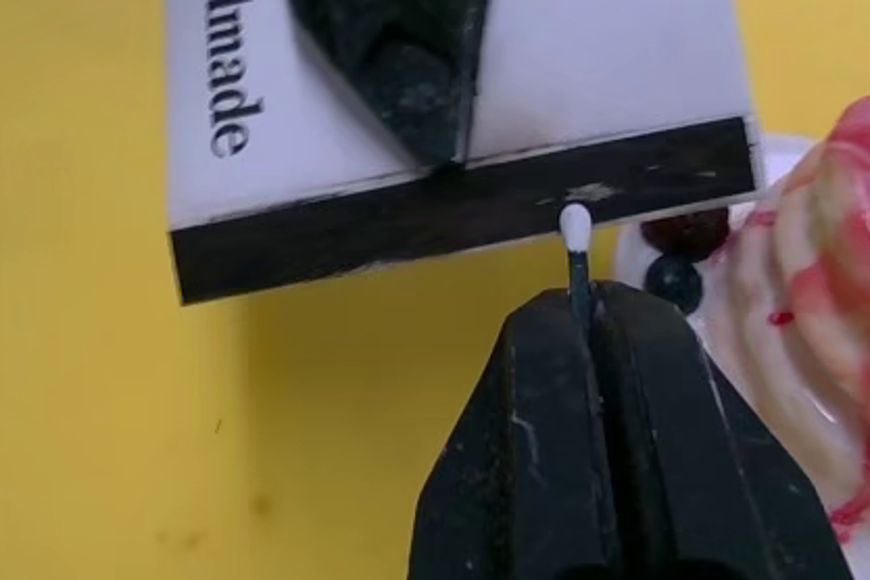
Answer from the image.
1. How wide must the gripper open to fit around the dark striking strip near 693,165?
~1.1cm.
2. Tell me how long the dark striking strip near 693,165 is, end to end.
~8.3cm.
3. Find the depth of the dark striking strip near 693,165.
~11.1cm.
